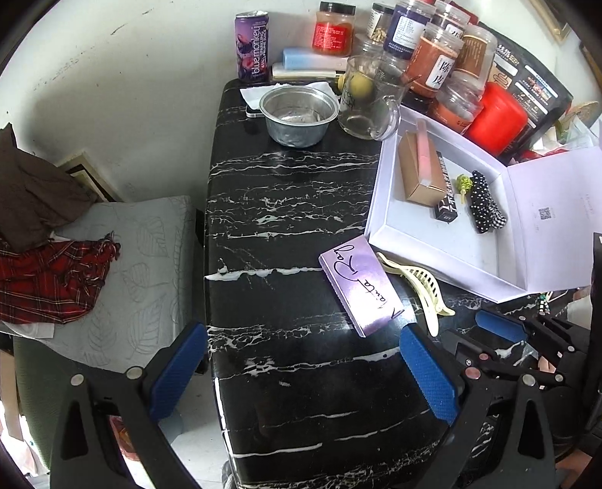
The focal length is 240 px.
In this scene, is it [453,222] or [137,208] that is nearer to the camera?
[453,222]

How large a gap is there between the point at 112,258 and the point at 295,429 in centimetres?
60.9

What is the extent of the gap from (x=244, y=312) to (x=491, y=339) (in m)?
0.31

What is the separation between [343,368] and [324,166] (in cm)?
23.5

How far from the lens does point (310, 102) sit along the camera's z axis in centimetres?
29.0

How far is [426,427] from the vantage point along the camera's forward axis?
17.3 cm

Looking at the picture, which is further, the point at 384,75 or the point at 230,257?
the point at 384,75

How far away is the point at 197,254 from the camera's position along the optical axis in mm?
636

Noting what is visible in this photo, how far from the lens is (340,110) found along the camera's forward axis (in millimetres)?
296

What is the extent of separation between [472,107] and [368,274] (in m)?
0.32

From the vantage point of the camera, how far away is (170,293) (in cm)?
48.0

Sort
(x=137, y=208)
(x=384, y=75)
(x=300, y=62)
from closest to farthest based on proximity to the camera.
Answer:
(x=384, y=75) < (x=300, y=62) < (x=137, y=208)

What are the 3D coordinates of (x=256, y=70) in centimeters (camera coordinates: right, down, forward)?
(-7.9, -31.6, 33.2)

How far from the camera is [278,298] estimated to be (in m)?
0.22

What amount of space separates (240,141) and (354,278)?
0.23m

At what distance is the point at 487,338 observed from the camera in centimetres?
21.7

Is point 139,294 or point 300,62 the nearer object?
point 300,62

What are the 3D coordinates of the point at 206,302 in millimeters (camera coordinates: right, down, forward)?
(-95, 58, 216)

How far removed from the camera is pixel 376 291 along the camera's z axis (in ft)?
0.70

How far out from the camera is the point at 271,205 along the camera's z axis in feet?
0.84

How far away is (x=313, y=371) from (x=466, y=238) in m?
0.26

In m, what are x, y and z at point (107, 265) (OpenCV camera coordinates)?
(-0.521, 0.051, 0.472)

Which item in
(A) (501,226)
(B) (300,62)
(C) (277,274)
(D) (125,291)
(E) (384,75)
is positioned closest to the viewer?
(C) (277,274)
